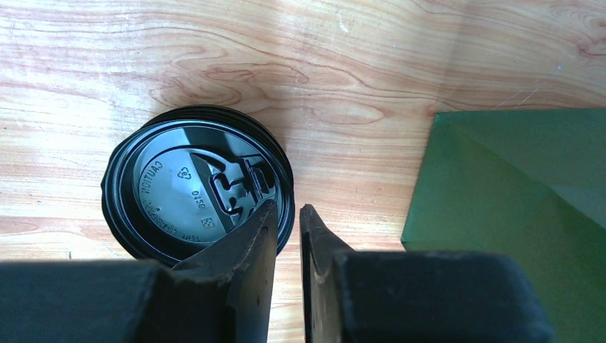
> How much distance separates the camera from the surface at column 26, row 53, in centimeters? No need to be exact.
14
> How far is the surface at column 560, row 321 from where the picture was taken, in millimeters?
115
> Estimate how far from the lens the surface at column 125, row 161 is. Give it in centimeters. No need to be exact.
15
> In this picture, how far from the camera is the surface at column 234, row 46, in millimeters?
153
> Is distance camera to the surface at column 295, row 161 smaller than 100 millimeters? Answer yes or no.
No
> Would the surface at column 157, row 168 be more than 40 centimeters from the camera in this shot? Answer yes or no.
No
